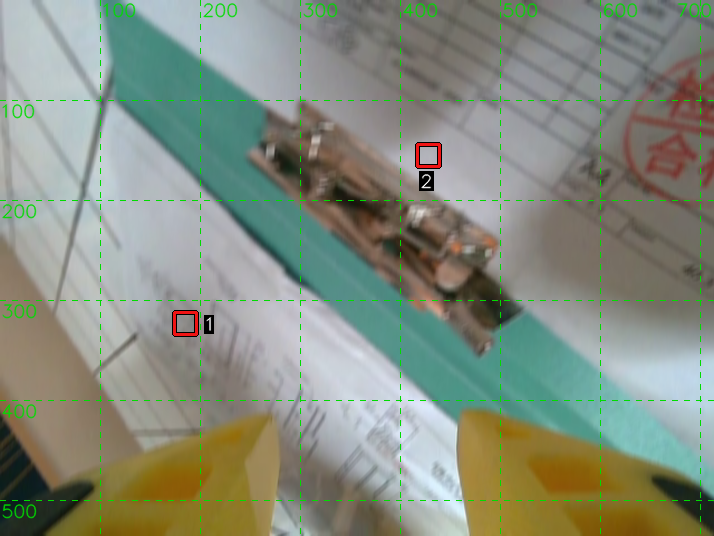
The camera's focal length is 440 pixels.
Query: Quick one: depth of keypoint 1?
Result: Close to 10.9 in.
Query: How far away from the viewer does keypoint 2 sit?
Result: That's 4.5 in.
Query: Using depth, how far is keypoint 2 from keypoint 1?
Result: Looks like 8.5 in.
